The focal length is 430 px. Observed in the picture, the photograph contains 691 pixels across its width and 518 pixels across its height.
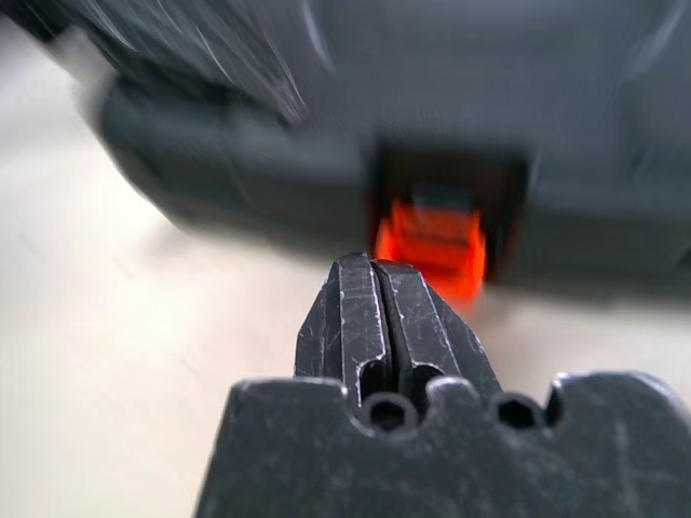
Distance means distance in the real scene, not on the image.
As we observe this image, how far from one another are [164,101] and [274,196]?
46 mm

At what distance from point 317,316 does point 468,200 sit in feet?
0.196

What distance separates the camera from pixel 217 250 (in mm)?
156

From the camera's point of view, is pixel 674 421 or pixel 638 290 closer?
pixel 674 421

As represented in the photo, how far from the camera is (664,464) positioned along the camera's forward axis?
0.140 feet

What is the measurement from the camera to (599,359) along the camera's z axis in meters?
0.130

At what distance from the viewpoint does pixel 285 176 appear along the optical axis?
121mm

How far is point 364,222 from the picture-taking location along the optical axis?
4.86 inches

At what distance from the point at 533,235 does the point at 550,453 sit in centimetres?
7.6

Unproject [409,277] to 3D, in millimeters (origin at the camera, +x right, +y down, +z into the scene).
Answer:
(13, 4, 81)

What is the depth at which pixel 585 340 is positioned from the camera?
134mm

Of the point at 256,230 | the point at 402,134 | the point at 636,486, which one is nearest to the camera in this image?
the point at 636,486

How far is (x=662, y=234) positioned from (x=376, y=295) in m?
0.076

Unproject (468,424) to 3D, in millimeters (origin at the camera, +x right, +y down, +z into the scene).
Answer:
(15, 19, 49)

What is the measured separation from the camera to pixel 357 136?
0.371 feet

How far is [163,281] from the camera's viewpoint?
15.3 cm

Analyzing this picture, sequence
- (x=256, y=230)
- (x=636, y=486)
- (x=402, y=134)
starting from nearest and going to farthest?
(x=636, y=486)
(x=402, y=134)
(x=256, y=230)

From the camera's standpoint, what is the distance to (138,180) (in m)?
0.149

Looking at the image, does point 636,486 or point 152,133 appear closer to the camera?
point 636,486

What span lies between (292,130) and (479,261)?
0.063 meters

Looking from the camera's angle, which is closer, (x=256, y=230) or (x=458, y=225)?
(x=458, y=225)

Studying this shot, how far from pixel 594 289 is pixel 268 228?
0.342 feet

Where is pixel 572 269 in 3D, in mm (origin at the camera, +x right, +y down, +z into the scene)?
(64, 3, 118)
